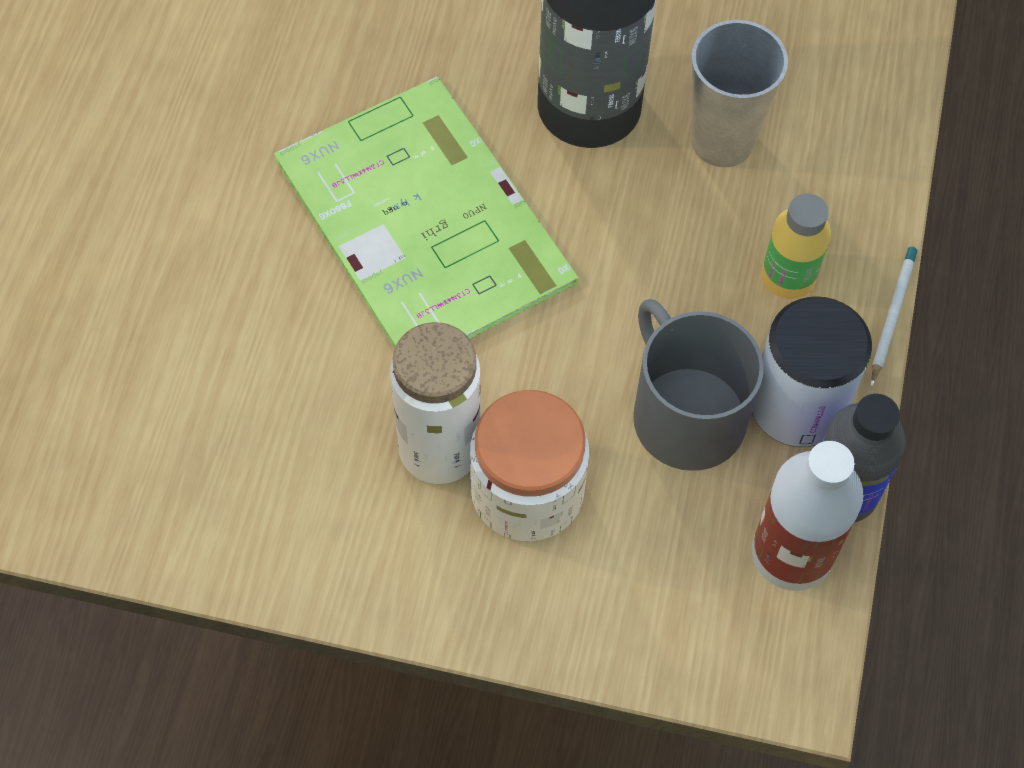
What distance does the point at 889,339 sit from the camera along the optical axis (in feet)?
4.514

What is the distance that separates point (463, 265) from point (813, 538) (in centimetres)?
37.4

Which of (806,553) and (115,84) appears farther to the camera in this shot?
(115,84)

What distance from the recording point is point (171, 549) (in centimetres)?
129.8

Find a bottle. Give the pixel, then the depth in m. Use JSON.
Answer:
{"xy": [797, 247], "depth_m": 1.335}

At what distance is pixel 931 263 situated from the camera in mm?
2429

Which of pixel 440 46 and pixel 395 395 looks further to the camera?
pixel 440 46

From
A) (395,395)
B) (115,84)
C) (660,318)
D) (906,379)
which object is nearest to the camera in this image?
(395,395)

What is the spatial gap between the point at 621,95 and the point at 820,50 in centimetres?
21.3

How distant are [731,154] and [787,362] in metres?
0.253

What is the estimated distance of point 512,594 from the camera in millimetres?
1285

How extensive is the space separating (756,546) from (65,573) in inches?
19.92

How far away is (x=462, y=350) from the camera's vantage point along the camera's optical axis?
3.948ft

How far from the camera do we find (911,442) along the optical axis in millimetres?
2307

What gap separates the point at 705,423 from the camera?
4.122 feet

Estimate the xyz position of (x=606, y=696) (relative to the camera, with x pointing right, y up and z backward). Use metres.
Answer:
(0.067, -0.223, -1.252)

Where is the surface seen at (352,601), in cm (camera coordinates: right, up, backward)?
(-11.6, -15.9, -128.1)

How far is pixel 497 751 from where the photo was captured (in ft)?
6.944
